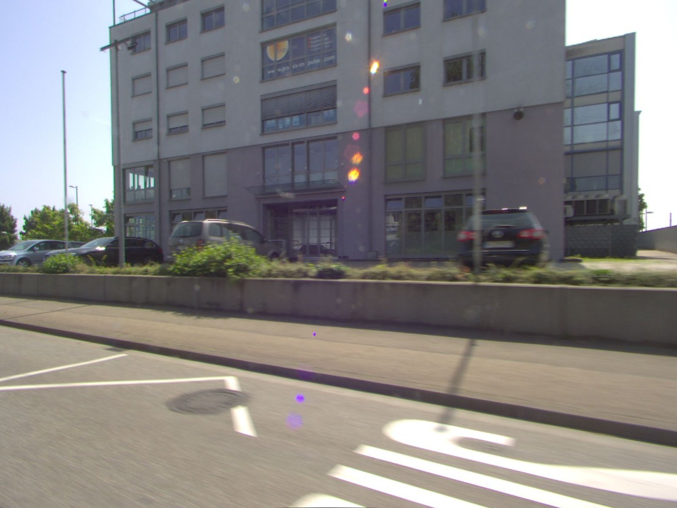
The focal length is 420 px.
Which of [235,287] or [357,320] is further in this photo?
[235,287]

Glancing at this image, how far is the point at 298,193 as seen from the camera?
2355 cm

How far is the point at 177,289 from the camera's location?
11246mm

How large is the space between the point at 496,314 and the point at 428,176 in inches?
561

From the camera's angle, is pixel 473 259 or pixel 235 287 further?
pixel 235 287

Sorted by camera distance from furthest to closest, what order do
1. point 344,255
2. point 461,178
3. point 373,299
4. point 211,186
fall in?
point 211,186 → point 344,255 → point 461,178 → point 373,299

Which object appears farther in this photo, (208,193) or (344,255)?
(208,193)

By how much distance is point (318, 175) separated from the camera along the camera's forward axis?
23270mm

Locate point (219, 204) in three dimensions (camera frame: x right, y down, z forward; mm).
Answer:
(-7454, -2969, 25860)

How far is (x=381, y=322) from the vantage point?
8268mm

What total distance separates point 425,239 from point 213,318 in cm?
1367

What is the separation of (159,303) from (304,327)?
18.0 feet

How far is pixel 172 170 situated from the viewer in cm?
2772

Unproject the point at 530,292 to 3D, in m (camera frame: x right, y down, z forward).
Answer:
(3.20, 0.61, 7.02)

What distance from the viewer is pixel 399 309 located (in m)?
8.11

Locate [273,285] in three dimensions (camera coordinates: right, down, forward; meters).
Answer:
(-1.54, 0.70, 9.65)

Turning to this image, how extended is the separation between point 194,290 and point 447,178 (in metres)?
13.7

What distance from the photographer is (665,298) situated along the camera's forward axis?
617 centimetres

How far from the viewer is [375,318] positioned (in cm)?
834

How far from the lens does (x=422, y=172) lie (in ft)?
68.2

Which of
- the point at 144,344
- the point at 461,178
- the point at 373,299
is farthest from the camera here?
the point at 461,178

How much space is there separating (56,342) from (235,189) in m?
18.4

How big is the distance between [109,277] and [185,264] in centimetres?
328
